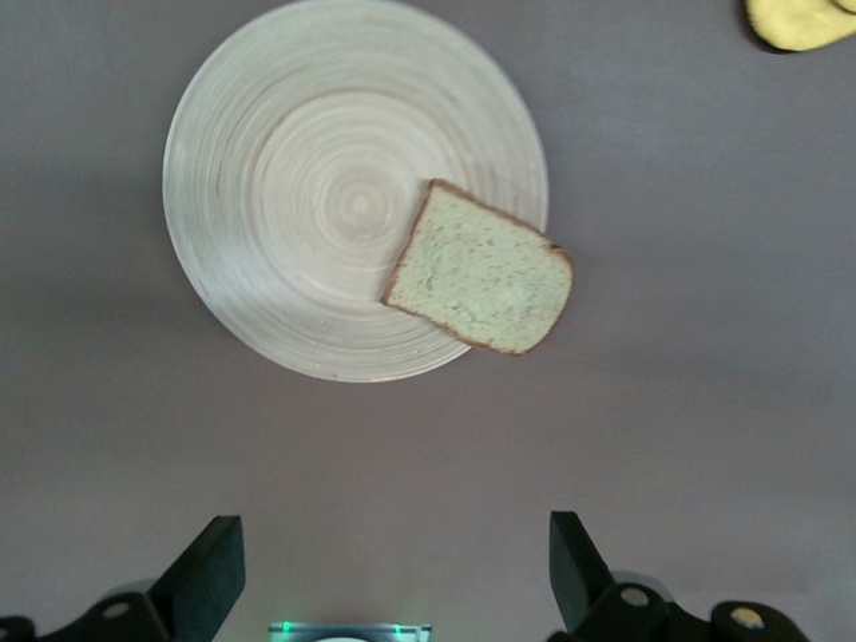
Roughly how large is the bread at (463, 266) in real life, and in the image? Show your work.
True span ~ 14.0 cm
Edges: (409, 240), (561, 313)
Span in the image = sqrt((561 - 409)**2 + (313 - 240)**2) = 169 px
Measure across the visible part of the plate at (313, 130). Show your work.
True span ~ 30.1 cm
Edges: (246, 344), (450, 25)
Span in the image = sqrt((450 - 246)**2 + (344 - 25)**2) = 379 px
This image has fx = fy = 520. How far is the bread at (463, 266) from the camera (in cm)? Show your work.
Distance = focal length * true span / span in the image = 520 * 14.0 / 169 = 43.1 cm
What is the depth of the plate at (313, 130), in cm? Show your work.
Distance = focal length * true span / span in the image = 520 * 30.1 / 379 = 41.3 cm
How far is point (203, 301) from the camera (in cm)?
42.7
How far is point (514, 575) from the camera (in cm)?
62.6
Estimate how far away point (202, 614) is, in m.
0.12
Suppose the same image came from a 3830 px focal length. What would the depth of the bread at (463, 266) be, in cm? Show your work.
Distance = focal length * true span / span in the image = 3830 * 14.0 / 169 = 317.3 cm
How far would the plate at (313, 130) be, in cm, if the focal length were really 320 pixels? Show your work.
Distance = focal length * true span / span in the image = 320 * 30.1 / 379 = 25.4 cm
